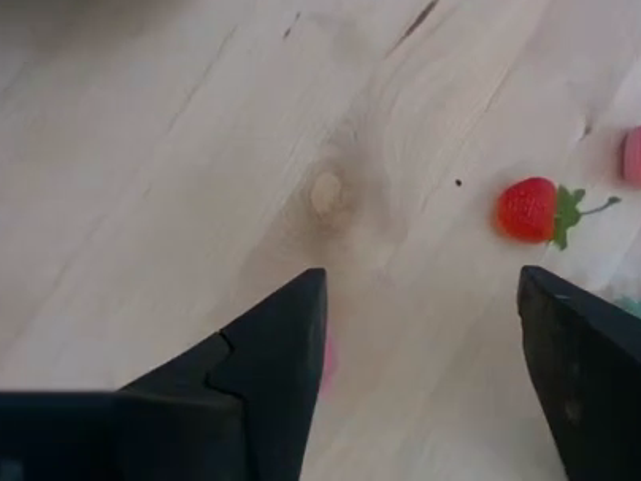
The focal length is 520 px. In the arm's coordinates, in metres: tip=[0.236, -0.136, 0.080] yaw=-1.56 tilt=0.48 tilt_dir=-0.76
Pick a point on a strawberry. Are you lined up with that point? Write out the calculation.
Strawberry: pixel (532, 208)
Where the gripper would land: (309, 248)
Error right in the picture ~ 0.087 m
Error up in the picture ~ 0.014 m
Picture right, in the arm's axes = (cos(yaw), sin(yaw)) = (cos(-1.56), sin(-1.56)) = (0.011, -1.000)
Picture up, in the arm's axes = (-sin(yaw), cos(yaw)) = (1.000, 0.011)
Move = error right * picture right + error up * picture up = 0.087 * (0.011, -1.000) + 0.014 * (1.000, 0.011) = (0.015, -0.087) m
Target = tip + move = (0.236, -0.136) + (0.015, -0.087) = (0.251, -0.223) m
Distance to move = sqrt(0.015**2 + (-0.087)**2) = 0.088 m
Lined up (within 0.02 m)? 0.088 >= 0.02, so no
